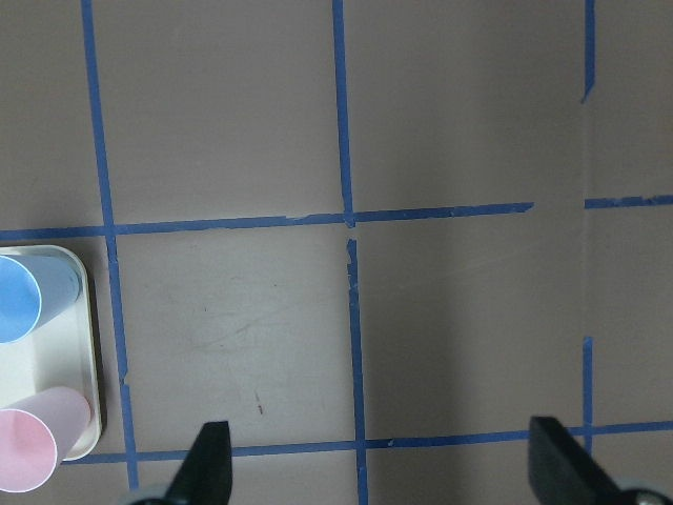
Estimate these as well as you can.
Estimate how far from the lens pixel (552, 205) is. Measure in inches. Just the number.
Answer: 19.4
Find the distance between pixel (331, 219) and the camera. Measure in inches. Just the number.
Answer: 19.3
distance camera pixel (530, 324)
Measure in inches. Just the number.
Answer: 19.8
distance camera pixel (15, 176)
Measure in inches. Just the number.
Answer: 18.9
